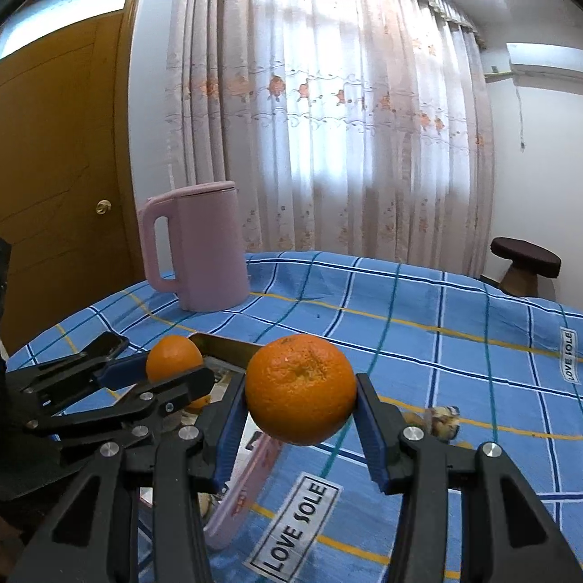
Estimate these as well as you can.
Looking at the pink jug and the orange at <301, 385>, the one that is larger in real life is the pink jug.
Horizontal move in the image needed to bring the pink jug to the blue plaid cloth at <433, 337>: right.
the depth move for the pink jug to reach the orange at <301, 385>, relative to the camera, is closer
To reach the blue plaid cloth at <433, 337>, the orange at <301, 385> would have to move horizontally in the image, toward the right.
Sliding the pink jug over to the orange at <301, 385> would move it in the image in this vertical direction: down.
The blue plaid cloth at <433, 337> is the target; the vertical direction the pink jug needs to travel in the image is down.
